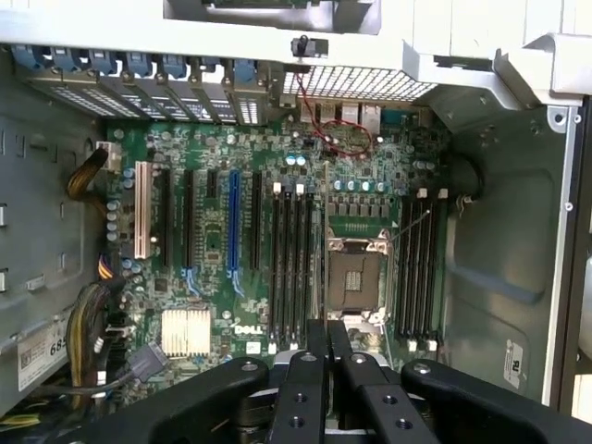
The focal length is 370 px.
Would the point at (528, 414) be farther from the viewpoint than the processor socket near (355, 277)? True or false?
false
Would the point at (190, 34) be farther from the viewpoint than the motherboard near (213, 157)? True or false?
false
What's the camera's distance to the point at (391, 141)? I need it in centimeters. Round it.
about 35 cm
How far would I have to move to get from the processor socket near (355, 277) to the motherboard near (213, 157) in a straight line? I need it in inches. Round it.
about 7 in
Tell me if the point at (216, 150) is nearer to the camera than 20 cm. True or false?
false
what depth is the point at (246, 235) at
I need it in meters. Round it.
about 0.34 m
